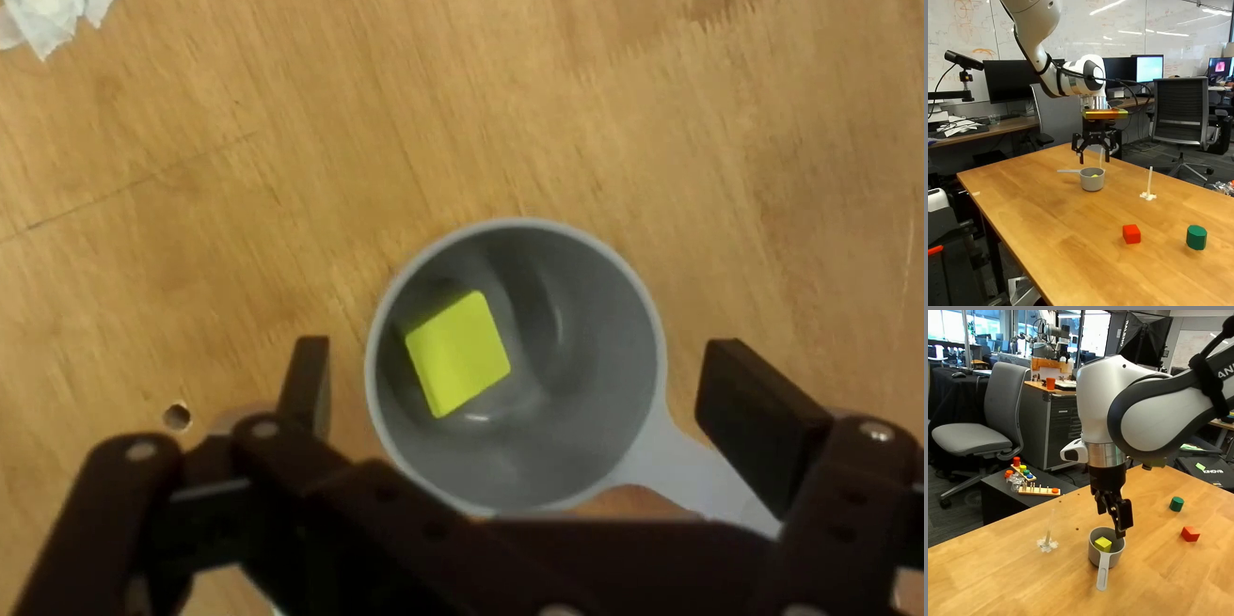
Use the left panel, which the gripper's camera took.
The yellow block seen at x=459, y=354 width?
It's about 3.1cm across.
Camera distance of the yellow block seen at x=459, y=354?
The camera is 22.8cm from the yellow block seen at x=459, y=354.
